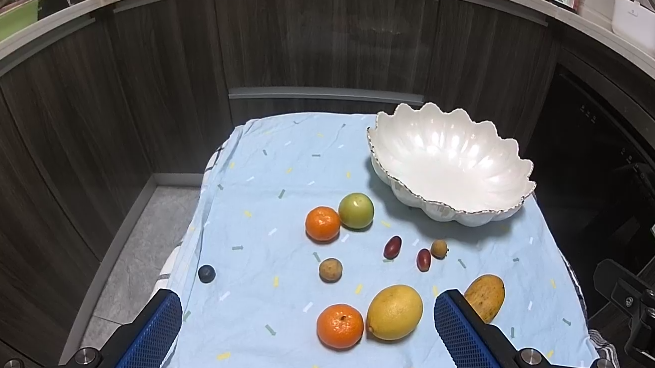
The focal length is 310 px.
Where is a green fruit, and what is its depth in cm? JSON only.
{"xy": [355, 211], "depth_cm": 39.0}
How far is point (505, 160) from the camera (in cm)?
45.8
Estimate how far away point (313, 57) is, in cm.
76.6
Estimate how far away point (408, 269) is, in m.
0.362
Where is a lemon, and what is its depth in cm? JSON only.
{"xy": [394, 311], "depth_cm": 27.3}
